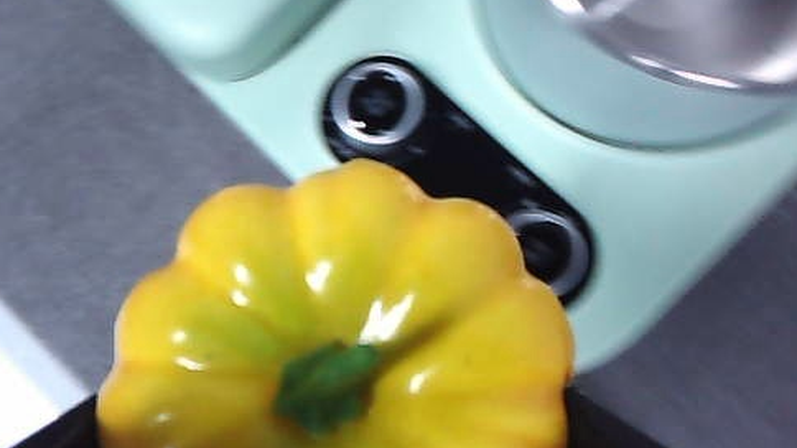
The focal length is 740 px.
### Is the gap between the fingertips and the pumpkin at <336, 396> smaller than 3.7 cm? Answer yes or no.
yes

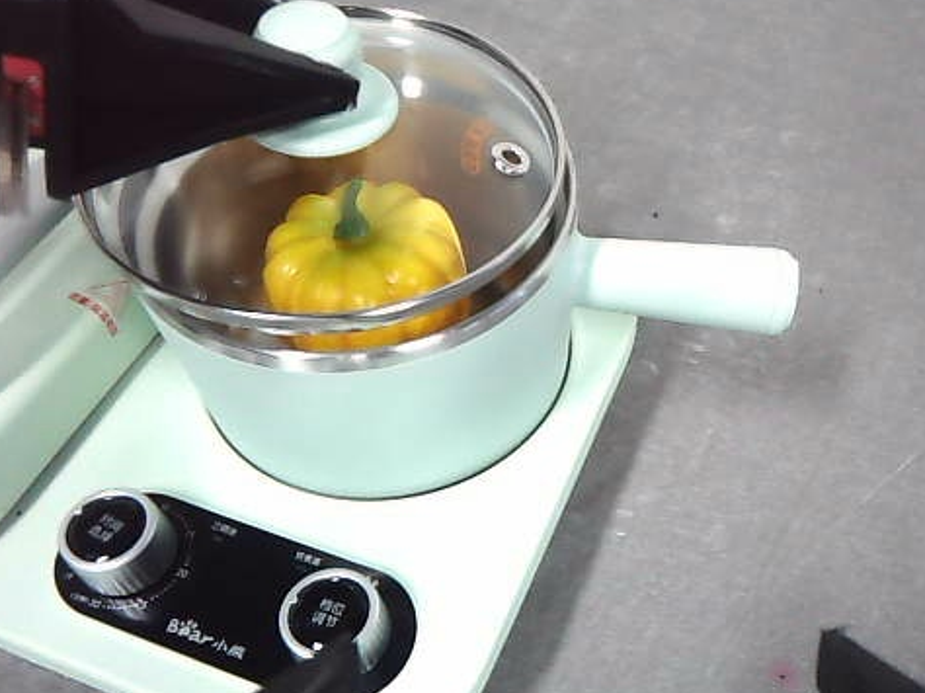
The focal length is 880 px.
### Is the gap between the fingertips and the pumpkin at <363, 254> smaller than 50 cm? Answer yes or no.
yes

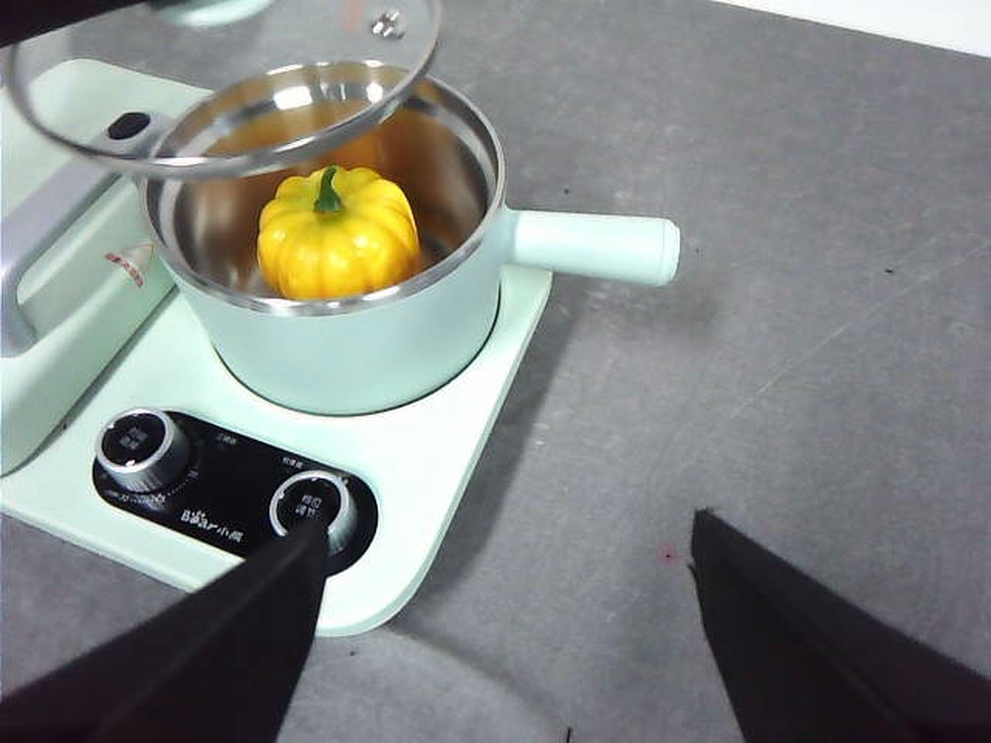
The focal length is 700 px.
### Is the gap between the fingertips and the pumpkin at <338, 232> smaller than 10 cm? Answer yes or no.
no

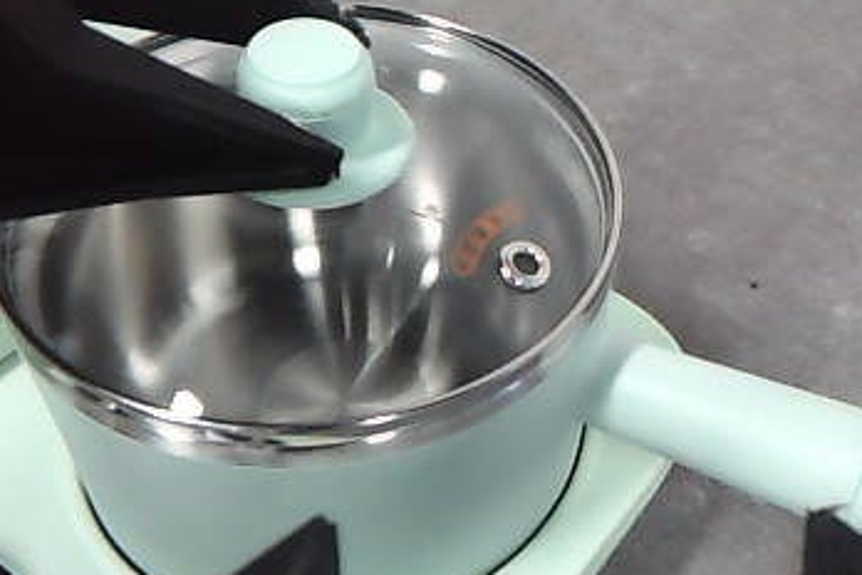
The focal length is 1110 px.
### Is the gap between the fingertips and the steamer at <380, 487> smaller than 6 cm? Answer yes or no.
no

